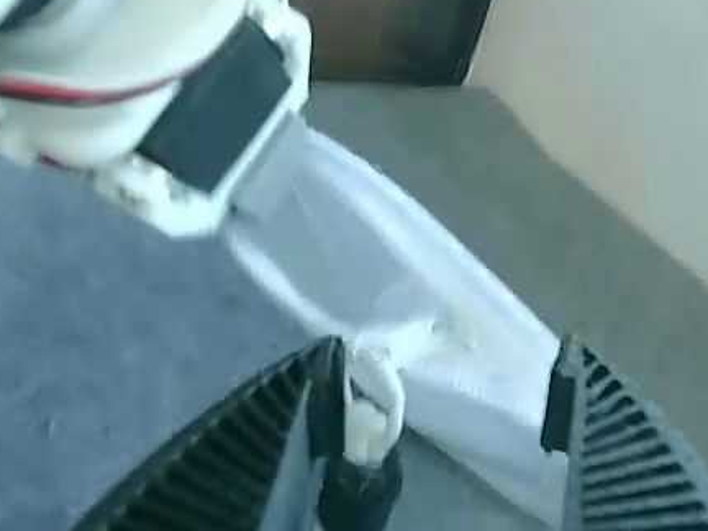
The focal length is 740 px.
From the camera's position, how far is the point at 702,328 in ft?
1.588

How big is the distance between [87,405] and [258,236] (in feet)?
0.595

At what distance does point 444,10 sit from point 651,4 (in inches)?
8.52

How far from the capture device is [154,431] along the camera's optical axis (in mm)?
322

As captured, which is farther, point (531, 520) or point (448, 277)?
point (531, 520)

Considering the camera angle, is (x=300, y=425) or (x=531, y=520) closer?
(x=300, y=425)

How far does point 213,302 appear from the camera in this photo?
15.55 inches

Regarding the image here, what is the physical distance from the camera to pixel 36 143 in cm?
11.8

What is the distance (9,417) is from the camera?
0.312 m

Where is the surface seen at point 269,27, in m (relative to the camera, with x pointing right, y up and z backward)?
(-0.016, 0.044, -0.136)

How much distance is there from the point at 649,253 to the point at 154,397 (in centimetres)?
38.4

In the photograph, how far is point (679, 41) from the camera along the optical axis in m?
0.507

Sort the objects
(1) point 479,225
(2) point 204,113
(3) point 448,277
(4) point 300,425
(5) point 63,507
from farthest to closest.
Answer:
(1) point 479,225
(5) point 63,507
(3) point 448,277
(2) point 204,113
(4) point 300,425

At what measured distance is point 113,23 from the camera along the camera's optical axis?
0.118 metres

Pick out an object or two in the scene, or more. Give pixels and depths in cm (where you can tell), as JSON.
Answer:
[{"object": "dark band", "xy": [358, 495]}, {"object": "pouch", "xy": [399, 249], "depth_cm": 17.6}]

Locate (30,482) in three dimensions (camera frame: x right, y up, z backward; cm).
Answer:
(-12.1, -8.1, -29.2)

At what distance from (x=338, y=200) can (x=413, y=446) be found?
197mm

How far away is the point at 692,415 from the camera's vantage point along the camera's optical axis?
0.410 meters
